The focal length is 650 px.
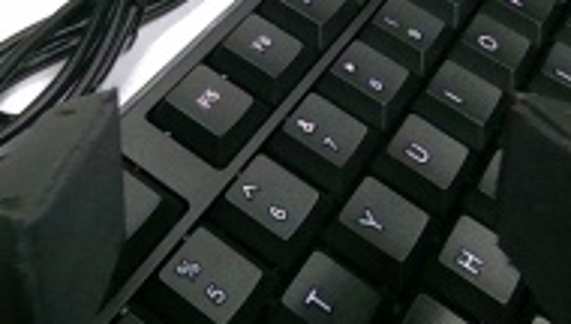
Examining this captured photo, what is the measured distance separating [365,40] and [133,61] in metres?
0.058

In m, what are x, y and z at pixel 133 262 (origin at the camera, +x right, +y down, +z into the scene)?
(-0.027, 0.017, 0.115)

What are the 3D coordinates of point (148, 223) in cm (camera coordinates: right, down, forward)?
(-2.4, 1.1, 11.7)

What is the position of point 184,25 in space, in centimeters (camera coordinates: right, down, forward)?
(-2.7, -3.6, 17.0)

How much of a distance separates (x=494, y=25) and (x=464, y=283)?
6.7 cm

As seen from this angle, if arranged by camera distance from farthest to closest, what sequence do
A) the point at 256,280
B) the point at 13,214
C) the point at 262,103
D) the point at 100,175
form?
the point at 262,103
the point at 256,280
the point at 100,175
the point at 13,214

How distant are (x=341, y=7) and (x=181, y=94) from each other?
4.5cm

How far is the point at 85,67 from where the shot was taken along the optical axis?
147 mm

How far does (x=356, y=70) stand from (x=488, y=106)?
0.098 feet

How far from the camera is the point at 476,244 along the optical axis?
127 mm

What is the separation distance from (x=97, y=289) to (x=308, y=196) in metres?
0.050

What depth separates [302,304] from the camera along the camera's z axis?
115 millimetres

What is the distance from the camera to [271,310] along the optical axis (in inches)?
4.57

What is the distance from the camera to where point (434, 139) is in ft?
0.447

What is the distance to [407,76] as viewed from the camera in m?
0.144

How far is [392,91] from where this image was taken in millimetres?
141

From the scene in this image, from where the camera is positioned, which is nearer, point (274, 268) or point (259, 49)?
point (274, 268)

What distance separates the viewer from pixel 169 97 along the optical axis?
0.130 meters

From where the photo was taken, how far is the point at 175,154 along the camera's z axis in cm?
12.8

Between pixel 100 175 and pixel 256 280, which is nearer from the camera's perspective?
pixel 100 175

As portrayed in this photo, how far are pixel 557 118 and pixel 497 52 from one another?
0.229 ft

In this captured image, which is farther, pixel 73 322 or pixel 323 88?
pixel 323 88

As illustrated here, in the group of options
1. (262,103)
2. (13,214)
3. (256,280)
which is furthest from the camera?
(262,103)
